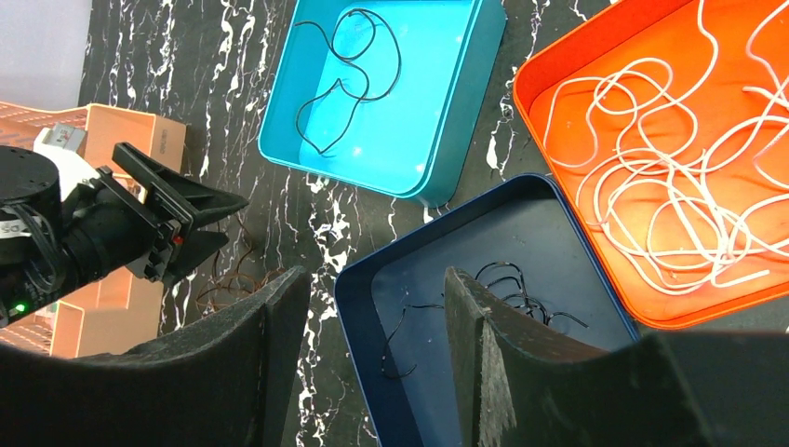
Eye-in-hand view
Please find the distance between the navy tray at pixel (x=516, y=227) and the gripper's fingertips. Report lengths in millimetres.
roughly 188 millimetres
